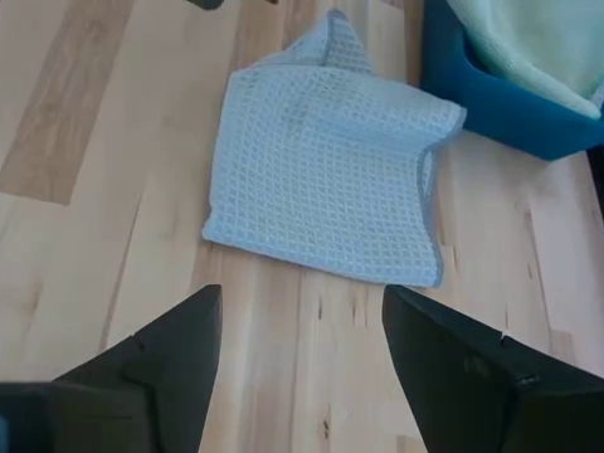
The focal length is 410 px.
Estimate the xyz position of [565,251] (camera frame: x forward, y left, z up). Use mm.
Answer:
(406, -247, -23)

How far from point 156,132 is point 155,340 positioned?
0.257 m

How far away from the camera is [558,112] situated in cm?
37.5

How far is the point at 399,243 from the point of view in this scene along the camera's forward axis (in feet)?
1.101

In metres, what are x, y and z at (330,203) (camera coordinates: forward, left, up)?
(0.325, -0.021, 0.018)

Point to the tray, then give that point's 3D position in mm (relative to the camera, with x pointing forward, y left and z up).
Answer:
[515,93], at (361, -179, 112)

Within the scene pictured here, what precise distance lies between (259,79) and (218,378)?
9.24 inches

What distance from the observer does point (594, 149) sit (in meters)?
0.472

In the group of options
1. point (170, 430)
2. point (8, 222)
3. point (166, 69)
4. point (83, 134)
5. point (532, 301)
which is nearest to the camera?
point (170, 430)

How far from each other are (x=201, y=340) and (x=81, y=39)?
0.315 metres

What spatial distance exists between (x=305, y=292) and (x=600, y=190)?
0.358 meters

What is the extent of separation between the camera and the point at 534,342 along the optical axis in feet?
1.156

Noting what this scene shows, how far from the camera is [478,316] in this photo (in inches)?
13.44

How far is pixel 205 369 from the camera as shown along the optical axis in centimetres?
8.5

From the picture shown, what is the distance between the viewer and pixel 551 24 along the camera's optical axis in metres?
0.421

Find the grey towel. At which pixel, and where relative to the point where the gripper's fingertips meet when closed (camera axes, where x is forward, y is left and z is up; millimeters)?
[329,176], offset (227, -21, 59)

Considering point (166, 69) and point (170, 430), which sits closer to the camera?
point (170, 430)

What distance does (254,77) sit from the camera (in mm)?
338

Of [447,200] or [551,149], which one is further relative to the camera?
[551,149]
